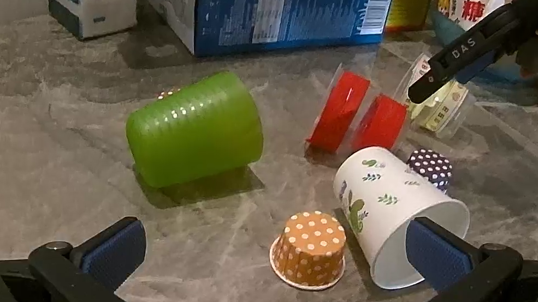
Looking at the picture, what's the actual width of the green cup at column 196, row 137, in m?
about 0.066 m
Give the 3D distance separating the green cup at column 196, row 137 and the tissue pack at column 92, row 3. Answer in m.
about 0.308 m
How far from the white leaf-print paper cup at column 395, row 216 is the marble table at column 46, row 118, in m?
about 0.307 m
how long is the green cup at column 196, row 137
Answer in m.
about 0.092 m
